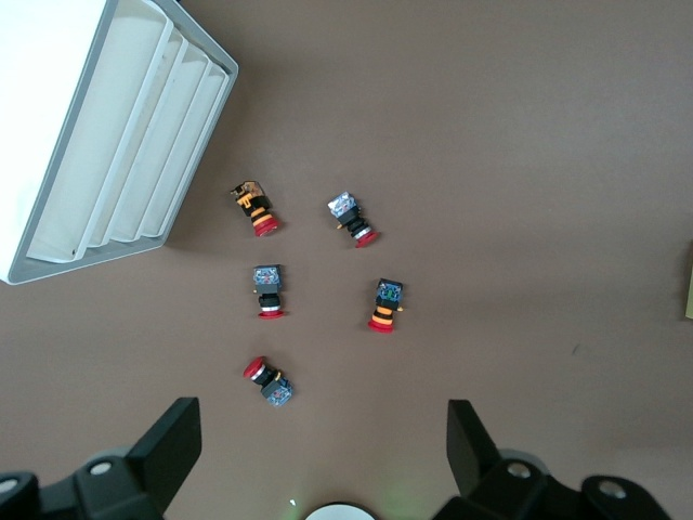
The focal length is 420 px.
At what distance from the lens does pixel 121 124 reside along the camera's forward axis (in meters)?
0.411

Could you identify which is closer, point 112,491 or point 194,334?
point 112,491

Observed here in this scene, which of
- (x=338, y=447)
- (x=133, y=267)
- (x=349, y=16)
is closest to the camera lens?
(x=349, y=16)

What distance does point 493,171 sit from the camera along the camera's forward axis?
0.601 metres

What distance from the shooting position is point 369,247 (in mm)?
625

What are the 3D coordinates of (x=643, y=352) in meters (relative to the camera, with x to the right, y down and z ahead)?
(0.453, 0.136, 0.641)

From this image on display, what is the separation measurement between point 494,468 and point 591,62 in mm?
643

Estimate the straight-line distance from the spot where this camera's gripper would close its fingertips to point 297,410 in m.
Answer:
0.542

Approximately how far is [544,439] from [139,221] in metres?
0.687

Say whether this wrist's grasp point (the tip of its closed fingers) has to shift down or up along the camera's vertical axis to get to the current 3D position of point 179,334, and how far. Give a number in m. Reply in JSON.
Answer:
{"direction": "down", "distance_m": 0.047}

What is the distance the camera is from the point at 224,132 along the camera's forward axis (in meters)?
0.603

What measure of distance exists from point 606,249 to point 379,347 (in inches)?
14.49

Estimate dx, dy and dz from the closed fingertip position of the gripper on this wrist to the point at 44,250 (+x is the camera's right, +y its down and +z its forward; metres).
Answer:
(-0.280, -0.075, 0.231)

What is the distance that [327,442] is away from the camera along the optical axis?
2.236ft

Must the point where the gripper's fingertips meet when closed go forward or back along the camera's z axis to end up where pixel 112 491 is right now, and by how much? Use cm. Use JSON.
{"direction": "back", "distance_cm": 6.7}

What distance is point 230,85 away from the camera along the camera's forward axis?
0.585 meters

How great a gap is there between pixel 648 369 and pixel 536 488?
698 millimetres

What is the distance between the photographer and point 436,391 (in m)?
0.661

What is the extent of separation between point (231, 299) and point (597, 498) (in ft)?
1.972

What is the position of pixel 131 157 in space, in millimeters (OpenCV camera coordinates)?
(-240, -118, 458)

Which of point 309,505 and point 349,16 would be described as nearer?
point 349,16

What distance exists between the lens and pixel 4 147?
0.350 meters

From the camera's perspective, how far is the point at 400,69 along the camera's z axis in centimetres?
58.2

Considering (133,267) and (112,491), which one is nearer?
(112,491)

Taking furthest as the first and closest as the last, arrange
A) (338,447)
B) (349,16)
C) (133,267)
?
(338,447)
(133,267)
(349,16)

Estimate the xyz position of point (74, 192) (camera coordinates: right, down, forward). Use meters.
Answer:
(-0.263, -0.069, 0.396)

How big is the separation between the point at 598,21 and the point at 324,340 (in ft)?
1.942
